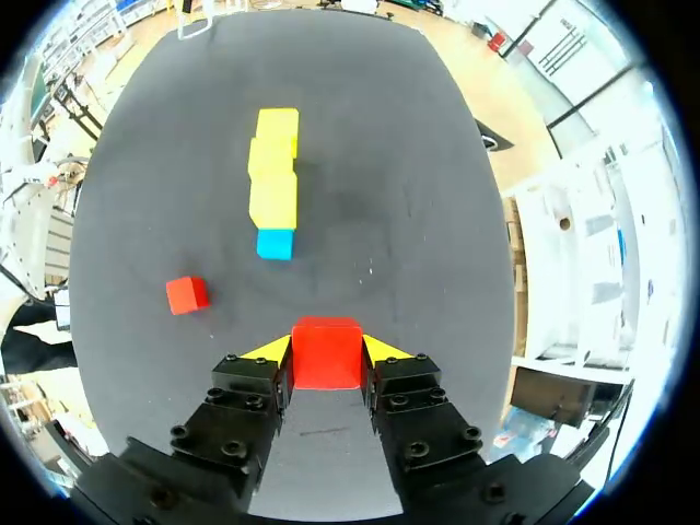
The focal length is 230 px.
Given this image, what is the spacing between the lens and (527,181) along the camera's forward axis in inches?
40.56

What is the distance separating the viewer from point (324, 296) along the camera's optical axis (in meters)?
0.224

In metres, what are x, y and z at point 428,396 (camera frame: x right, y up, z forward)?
(0.032, -0.048, 0.064)

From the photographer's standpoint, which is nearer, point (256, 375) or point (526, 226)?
point (256, 375)

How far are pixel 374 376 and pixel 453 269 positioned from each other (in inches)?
8.53

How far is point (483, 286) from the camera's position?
0.255 metres

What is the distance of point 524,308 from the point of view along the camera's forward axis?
1114 millimetres

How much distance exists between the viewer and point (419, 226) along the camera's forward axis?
0.824ft

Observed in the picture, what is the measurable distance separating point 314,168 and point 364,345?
199 millimetres

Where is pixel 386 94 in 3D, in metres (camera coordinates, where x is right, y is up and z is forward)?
(0.076, 0.241, 0.279)

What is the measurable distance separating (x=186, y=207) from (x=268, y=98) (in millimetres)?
177

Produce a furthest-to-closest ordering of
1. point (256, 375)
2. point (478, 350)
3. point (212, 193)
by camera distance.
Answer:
point (478, 350), point (212, 193), point (256, 375)

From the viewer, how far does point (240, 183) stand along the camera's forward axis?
0.745ft

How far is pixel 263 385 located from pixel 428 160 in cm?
30.1

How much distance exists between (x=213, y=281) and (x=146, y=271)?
0.092 metres

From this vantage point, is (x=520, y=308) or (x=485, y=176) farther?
(x=520, y=308)

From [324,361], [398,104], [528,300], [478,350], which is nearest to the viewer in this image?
[324,361]

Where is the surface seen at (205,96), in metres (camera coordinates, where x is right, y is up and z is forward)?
(-0.189, 0.230, 0.236)

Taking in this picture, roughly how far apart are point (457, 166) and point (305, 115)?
217 millimetres

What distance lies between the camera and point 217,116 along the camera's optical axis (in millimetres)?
234

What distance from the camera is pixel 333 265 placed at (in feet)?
0.754

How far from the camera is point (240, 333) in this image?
0.674 feet

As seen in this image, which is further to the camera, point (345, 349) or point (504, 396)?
point (504, 396)
